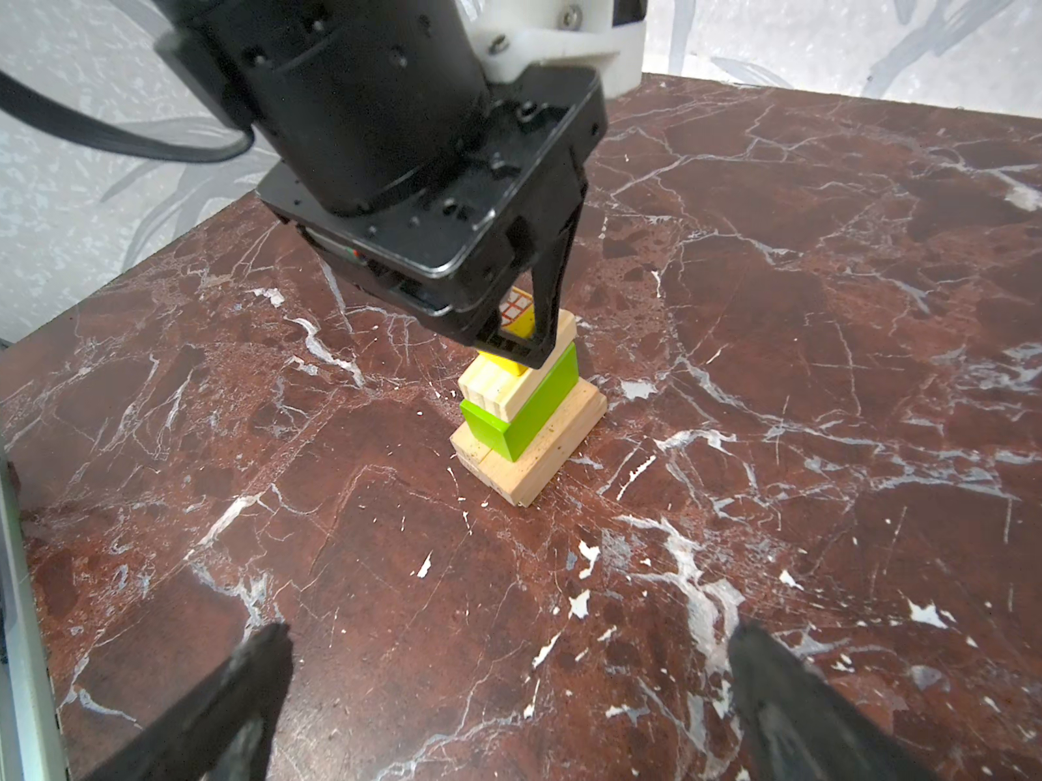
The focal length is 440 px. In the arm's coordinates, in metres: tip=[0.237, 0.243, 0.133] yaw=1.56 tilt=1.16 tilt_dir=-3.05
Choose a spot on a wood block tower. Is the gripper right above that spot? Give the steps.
Wood block tower: at (519, 418)
Spot straight below the gripper: (562, 709)
Error right in the picture ≈ -0.006 m
Error up in the picture ≈ 0.105 m
Picture right, in the arm's axes = (cos(yaw), sin(yaw)) = (cos(1.56), sin(1.56)) = (0.011, 1.000)
Picture up, in the arm's axes = (-sin(yaw), cos(yaw)) = (-1.000, 0.011)
Move = error right × picture right + error up × picture up = -0.006 × (0.011, 1.000) + 0.105 × (-1.000, 0.011) = (-0.105, -0.005) m
Goal = tip + move = (0.237, 0.243) + (-0.105, -0.005) = (0.132, 0.238) m
Length of the move = √((-0.105)² + (-0.005)²) = 0.105 m
Lined up (within 0.02 m)? 0.105 ≥ 0.02, so no
